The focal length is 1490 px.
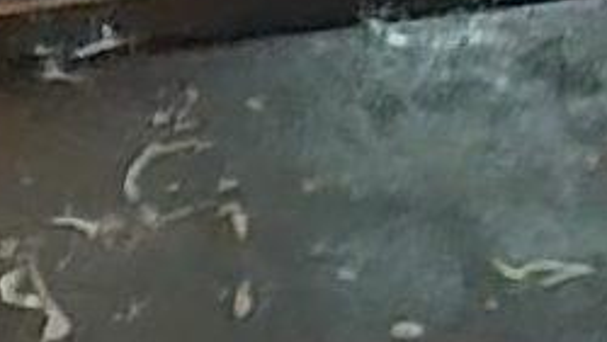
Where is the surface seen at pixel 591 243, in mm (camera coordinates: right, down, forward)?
(143, 36, 738)

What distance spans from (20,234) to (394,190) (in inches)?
7.44

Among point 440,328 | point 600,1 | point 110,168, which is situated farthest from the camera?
point 600,1

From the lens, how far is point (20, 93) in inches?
32.15

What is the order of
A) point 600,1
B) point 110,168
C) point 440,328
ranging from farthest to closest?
point 600,1 > point 110,168 > point 440,328

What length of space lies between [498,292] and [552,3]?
0.22 m

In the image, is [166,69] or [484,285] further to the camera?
[166,69]

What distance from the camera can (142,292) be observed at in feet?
2.33

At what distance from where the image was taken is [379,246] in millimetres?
735

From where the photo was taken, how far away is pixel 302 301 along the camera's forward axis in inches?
27.94

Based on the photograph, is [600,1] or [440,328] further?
[600,1]

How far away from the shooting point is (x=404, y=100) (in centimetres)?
80.9

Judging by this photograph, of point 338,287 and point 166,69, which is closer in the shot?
point 338,287

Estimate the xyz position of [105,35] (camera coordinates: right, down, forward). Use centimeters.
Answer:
(-11.0, -7.5, 83.0)

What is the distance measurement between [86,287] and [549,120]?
26.8 cm

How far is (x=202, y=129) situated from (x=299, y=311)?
0.425ft

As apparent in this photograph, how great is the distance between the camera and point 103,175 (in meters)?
0.77

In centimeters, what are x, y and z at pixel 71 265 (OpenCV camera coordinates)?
(-11.3, 4.6, 72.6)

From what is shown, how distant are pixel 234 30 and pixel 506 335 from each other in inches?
10.31

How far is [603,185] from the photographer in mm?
770

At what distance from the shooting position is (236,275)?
2.345 feet

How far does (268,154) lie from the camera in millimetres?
771

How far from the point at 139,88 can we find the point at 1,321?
0.573 ft
